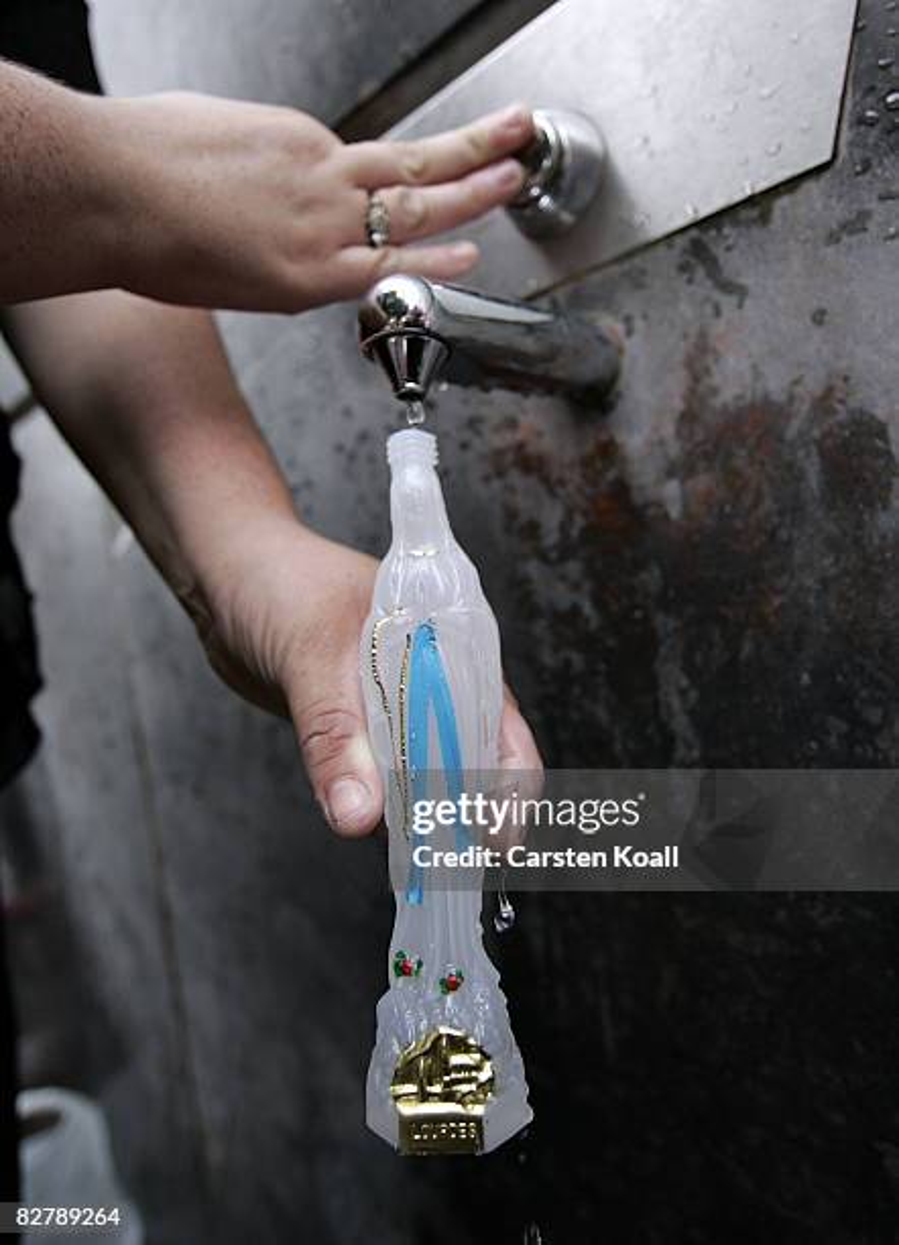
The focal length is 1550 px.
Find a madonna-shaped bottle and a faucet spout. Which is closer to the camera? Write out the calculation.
Madonna-shaped bottle: at (422, 765), depth ≈ 47.4 cm
Faucet spout: at (481, 342), depth ≈ 54.0 cm
Compare the depths: 47.4 < 54.0
Closer to the camera: madonna-shaped bottle
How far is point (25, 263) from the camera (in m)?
0.550
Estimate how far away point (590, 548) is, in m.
0.656
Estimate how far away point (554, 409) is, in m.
0.661
